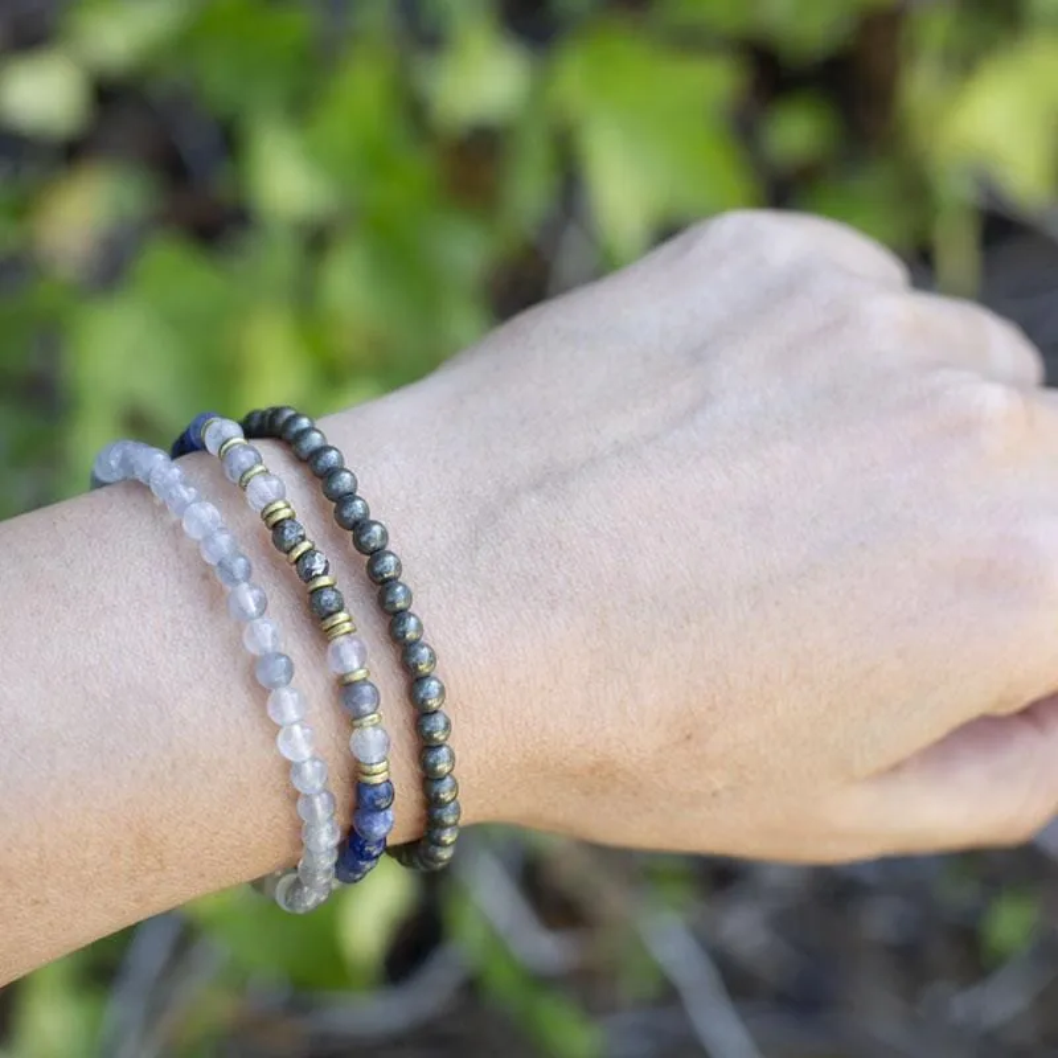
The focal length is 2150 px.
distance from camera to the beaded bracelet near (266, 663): 25.5 centimeters
